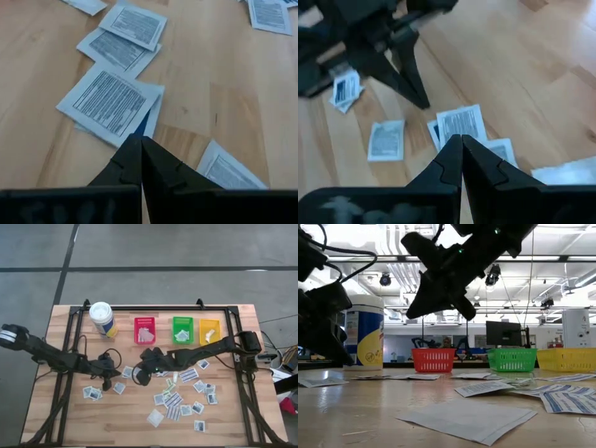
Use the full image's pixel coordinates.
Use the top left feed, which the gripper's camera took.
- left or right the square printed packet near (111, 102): left
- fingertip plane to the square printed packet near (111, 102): 3.9 centimeters
